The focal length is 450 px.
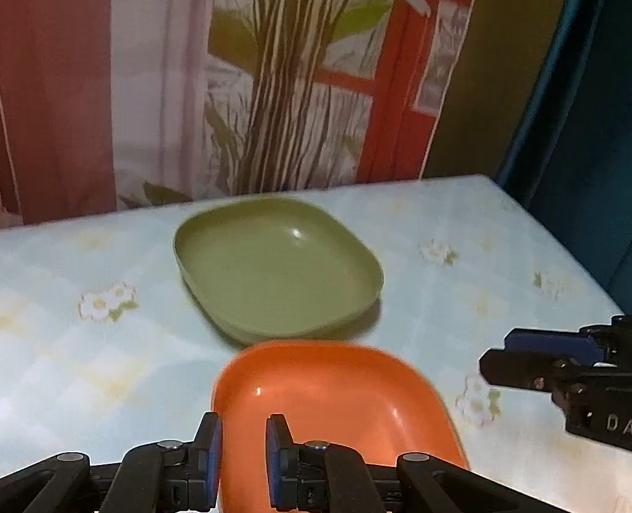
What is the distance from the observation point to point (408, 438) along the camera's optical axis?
234mm

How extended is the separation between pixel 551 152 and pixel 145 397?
0.624m

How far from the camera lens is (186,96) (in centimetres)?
40.2

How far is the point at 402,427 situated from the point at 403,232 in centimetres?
23.0

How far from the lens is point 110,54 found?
0.343 m

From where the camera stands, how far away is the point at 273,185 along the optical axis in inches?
20.07

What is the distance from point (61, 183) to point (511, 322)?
17.44 inches

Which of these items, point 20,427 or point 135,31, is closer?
point 20,427

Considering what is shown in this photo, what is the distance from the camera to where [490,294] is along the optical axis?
391 millimetres

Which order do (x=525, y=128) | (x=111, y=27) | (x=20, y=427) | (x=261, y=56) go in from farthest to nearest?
(x=525, y=128) > (x=261, y=56) > (x=111, y=27) > (x=20, y=427)

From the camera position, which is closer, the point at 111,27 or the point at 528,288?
the point at 111,27

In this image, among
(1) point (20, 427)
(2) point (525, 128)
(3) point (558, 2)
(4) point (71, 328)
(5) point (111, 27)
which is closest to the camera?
(1) point (20, 427)

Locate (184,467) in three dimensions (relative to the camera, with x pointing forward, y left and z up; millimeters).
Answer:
(91, 29, -47)

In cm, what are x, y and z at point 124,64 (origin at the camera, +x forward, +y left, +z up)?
(35.5, 16.0, 17.6)

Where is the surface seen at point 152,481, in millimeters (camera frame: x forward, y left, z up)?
(75, 30, -42)

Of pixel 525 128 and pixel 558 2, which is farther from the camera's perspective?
pixel 525 128

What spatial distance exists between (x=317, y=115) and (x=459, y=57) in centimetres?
19.1

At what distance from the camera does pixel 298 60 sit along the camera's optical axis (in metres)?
0.418

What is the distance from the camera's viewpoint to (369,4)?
401 millimetres

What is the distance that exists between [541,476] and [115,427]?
271mm

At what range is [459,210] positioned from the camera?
50.1cm

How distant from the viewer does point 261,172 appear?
1.622 feet

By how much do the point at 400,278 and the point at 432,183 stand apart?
0.215 m
